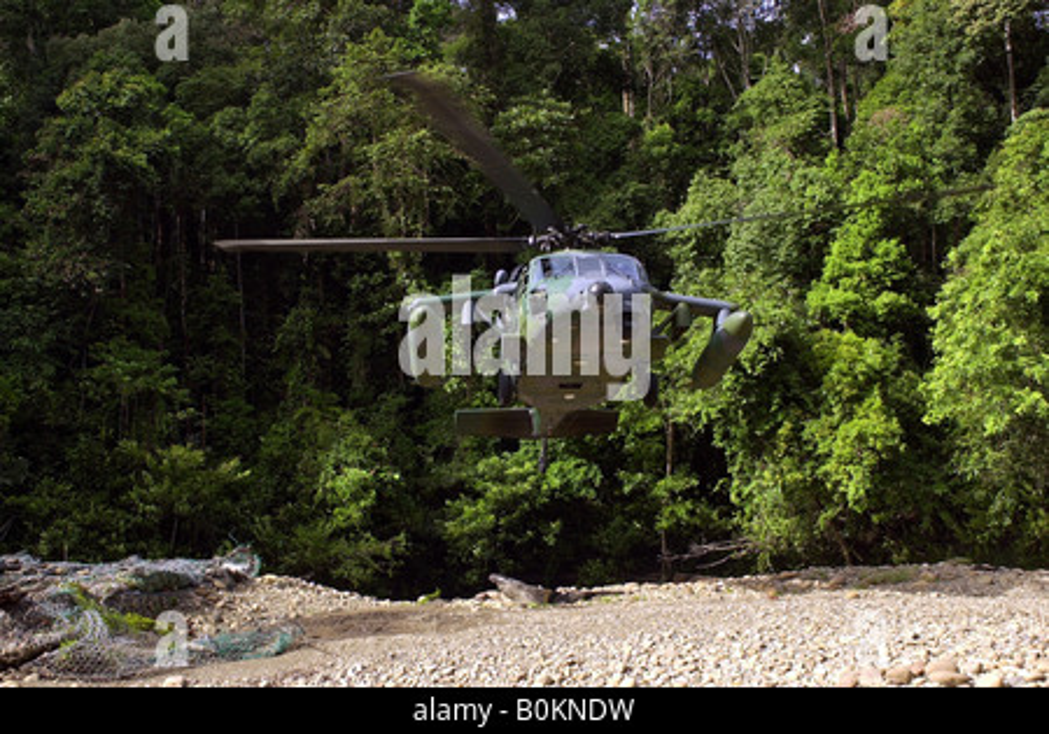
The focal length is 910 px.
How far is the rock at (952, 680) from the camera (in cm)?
553.5
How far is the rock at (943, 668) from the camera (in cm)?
577.0
